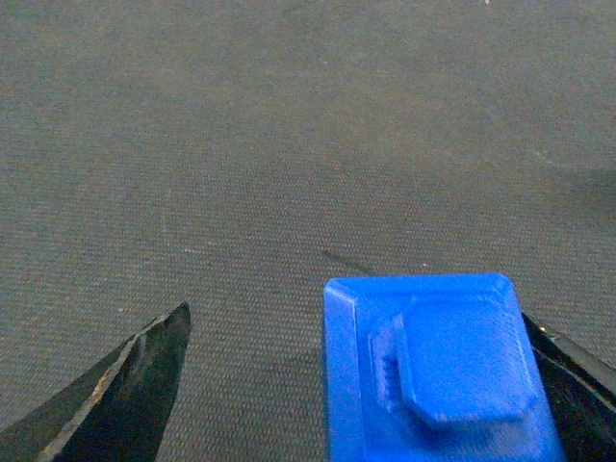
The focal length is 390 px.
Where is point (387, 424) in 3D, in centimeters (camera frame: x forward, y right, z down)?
(6.3, 1.1, 3.0)

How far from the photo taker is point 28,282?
0.17 meters

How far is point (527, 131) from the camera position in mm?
221

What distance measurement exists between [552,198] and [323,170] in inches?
4.58

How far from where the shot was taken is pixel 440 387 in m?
0.06

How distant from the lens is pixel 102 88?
0.24m

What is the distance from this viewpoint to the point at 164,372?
89 mm

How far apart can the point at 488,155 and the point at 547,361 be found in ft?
0.51

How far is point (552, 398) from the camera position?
78mm

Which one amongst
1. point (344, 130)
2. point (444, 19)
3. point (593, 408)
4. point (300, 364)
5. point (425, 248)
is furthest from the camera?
point (444, 19)

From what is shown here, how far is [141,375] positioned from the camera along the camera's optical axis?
0.265 feet

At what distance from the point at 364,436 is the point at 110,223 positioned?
0.17 m

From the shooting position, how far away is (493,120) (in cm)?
22.5

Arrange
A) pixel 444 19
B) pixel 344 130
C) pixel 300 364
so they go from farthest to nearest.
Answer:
pixel 444 19
pixel 344 130
pixel 300 364

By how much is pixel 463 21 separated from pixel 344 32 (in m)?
0.09

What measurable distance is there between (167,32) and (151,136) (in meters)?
0.10

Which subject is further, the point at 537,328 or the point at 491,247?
the point at 491,247

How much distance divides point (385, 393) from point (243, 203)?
0.464 ft

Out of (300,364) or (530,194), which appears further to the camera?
(530,194)

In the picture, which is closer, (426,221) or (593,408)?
(593,408)

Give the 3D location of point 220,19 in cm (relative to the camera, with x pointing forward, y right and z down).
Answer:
(27.7, -6.9, -15.9)

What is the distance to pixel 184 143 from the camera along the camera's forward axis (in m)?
0.21

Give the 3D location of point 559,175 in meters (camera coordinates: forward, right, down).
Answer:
(0.203, 0.127, -0.034)
